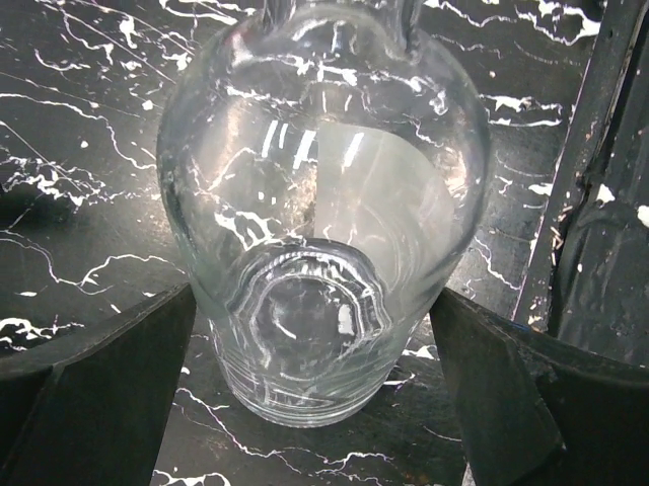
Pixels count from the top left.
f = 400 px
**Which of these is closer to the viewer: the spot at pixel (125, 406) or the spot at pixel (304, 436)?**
The spot at pixel (125, 406)

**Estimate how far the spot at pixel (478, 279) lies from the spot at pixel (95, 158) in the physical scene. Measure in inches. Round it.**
10 inches

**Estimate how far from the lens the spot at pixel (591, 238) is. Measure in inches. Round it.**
9 inches

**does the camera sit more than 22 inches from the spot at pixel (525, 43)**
No

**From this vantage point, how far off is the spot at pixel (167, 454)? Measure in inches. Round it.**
9 inches

